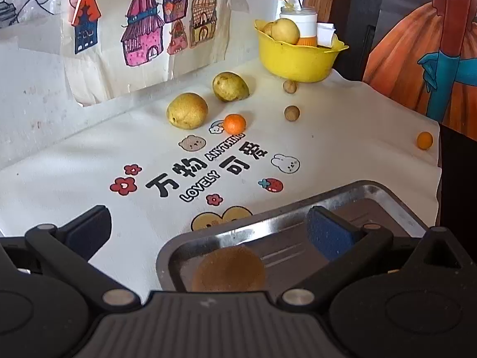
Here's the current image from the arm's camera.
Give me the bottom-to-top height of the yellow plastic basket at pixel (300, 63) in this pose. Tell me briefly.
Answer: It's 9 centimetres tall.
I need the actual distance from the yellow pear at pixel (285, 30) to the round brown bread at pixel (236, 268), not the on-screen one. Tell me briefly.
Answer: Best guess: 48 centimetres.
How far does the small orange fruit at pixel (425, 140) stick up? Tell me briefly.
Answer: It stands 3 centimetres high.
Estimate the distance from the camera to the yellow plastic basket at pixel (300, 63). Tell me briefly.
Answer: Estimated at 60 centimetres.
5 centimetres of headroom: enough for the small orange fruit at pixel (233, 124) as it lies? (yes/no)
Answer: yes
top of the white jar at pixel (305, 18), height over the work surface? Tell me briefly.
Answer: It reaches 16 centimetres.
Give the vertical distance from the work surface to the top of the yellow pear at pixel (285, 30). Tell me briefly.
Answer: Its top is 14 centimetres up.
